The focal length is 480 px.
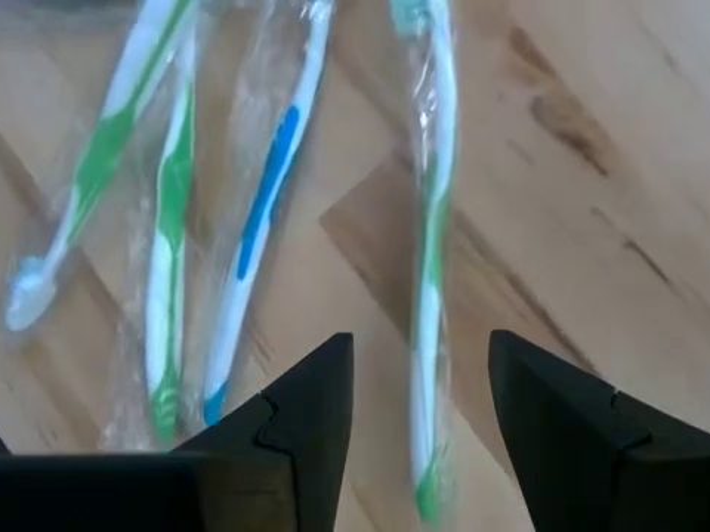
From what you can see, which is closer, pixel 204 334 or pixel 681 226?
pixel 681 226

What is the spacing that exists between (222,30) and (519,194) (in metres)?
0.11

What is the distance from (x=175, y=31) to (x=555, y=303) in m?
0.14

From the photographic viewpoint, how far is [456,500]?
156mm

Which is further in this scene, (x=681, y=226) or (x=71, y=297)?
(x=71, y=297)

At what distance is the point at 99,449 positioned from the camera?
205mm

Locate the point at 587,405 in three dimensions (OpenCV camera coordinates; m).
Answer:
(0.034, 0.020, 0.067)

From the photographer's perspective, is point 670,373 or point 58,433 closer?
point 670,373

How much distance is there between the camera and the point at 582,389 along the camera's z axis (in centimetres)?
7.3

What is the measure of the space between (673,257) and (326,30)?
12.5 cm

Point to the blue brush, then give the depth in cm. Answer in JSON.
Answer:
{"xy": [264, 207], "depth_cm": 16.2}

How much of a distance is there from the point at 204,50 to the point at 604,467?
0.541 feet

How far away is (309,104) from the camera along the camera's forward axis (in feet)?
0.52

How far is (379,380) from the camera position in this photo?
6.35 inches

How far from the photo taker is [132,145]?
0.560 ft

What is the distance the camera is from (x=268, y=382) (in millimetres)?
175

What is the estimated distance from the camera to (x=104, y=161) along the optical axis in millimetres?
169

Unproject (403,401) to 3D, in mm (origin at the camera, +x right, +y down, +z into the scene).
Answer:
(16, 45, 159)
